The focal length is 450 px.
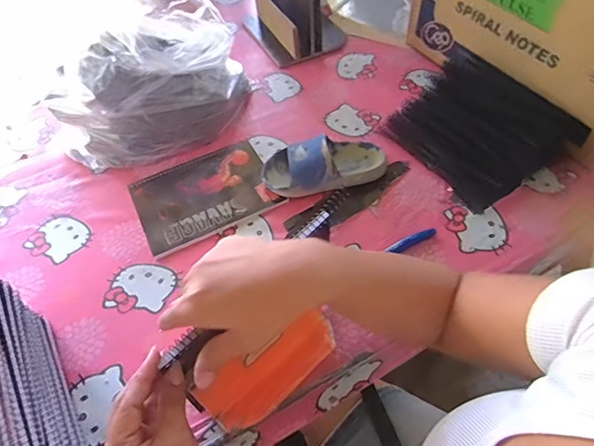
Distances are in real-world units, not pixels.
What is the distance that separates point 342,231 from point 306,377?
197mm

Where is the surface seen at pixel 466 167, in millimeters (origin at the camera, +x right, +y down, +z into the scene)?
(236, -77, 621)

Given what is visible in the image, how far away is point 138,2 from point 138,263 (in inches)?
19.47

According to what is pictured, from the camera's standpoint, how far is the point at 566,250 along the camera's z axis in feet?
1.902

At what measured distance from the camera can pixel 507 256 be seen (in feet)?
1.830

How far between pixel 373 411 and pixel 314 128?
16.97 inches

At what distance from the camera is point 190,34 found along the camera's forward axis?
2.259 ft

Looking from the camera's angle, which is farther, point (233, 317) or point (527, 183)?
point (527, 183)

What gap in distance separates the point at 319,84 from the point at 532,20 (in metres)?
0.342

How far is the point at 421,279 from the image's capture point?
0.371 m

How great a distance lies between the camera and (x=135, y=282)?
22.54 inches

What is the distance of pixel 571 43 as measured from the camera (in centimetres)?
57.0

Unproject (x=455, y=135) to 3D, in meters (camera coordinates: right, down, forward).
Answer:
(0.229, -0.127, 0.648)

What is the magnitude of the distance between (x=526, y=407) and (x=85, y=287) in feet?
1.691

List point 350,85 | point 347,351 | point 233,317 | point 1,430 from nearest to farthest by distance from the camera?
point 233,317 < point 1,430 < point 347,351 < point 350,85

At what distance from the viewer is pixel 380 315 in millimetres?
358

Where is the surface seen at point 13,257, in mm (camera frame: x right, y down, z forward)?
(-385, 47, 607)

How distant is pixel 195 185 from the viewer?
66.3 cm

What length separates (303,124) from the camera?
0.725 metres

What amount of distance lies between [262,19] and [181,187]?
1.474ft

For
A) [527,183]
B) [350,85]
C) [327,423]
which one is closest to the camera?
[527,183]

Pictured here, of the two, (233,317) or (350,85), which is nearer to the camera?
(233,317)

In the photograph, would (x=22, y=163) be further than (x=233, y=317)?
Yes
